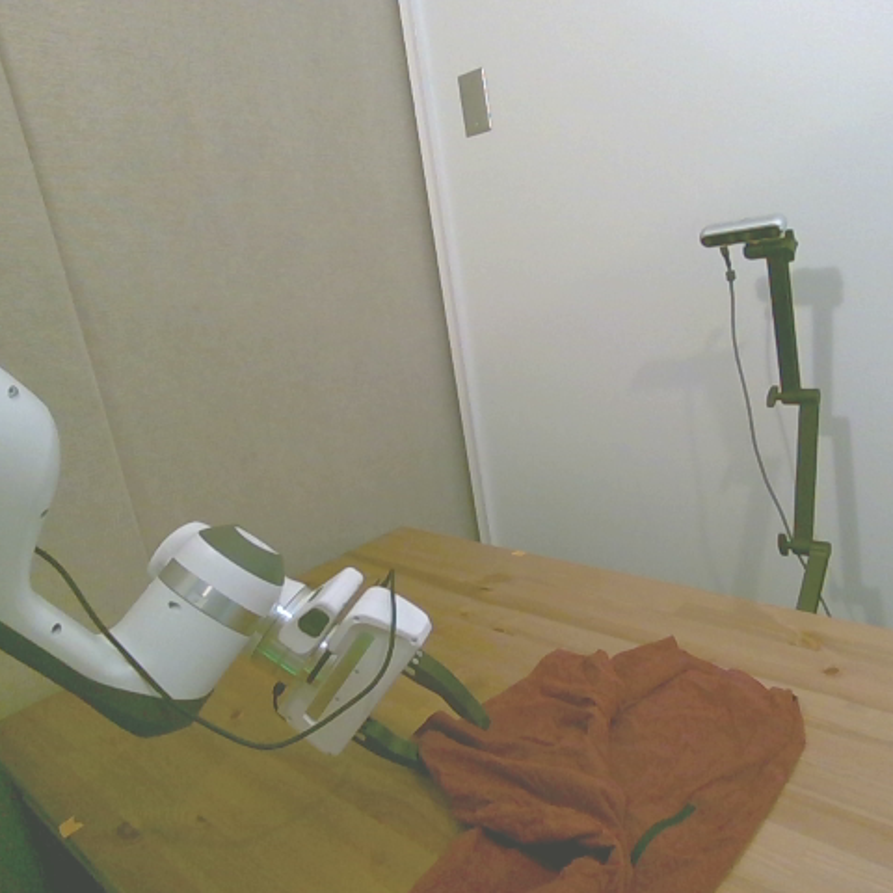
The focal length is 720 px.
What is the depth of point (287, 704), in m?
0.732
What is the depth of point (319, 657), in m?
0.689
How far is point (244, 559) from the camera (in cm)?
60.3
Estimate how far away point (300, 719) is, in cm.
73.4
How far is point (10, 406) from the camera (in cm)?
44.8
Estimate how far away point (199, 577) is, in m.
0.589
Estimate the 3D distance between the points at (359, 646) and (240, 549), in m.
0.154
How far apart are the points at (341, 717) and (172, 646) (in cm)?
20.9
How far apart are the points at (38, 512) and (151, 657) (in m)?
0.159
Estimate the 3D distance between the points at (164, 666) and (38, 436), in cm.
21.3
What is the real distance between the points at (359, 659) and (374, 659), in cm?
1.6
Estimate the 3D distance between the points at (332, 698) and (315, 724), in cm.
4.3
